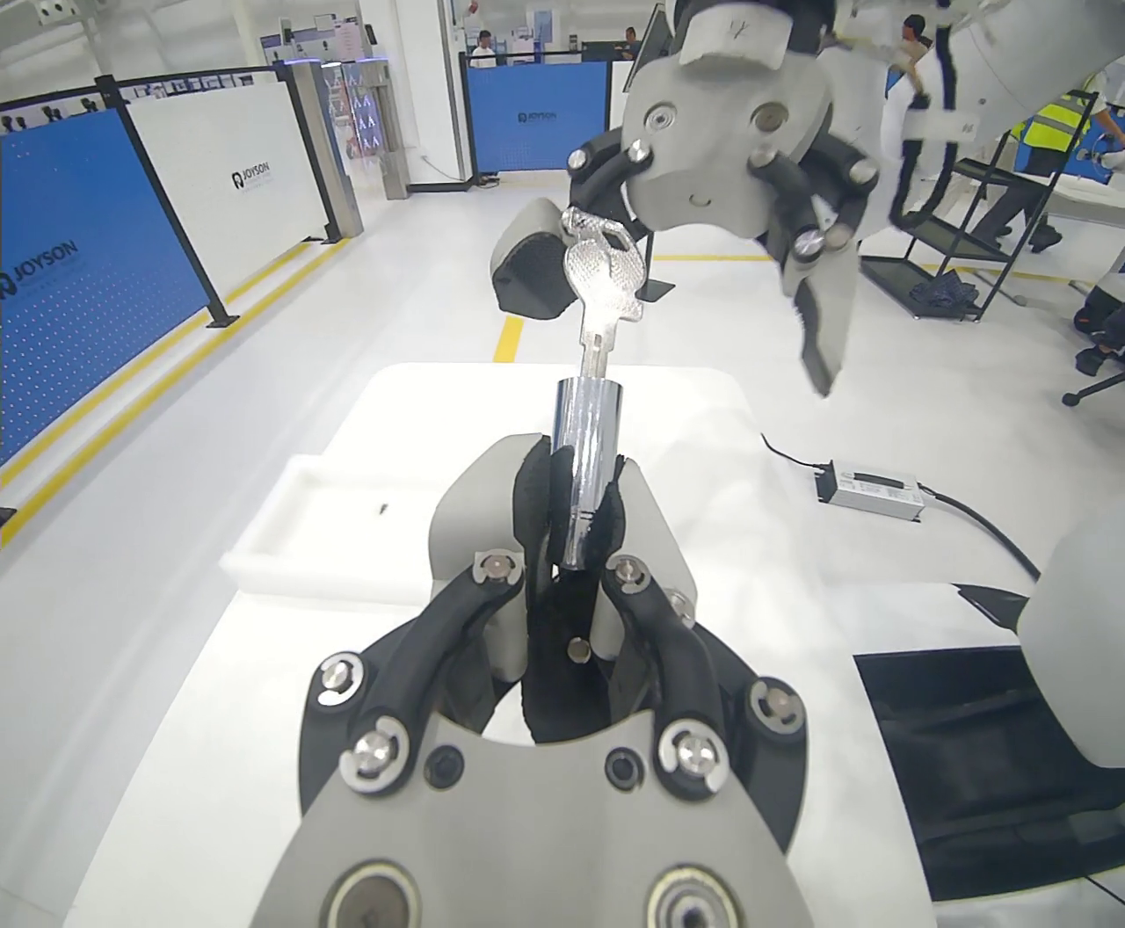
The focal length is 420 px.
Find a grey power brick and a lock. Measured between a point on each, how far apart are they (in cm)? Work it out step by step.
Grey power brick: pixel (870, 488), depth ≈ 121.8 cm
Lock: pixel (588, 439), depth ≈ 11.7 cm
Gap across the image ≈ 97.7 cm
Depth gap = 121.8 - 11.7 = 110.1 cm
Straight-line distance = √(gap across the image² + depth gap²) = √(97.7² + 110.1²) = 147.2 cm
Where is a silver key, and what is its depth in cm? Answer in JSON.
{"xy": [602, 290], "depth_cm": 12.7}
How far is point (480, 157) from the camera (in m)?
4.45
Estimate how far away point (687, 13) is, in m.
0.14
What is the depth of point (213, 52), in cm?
338.7
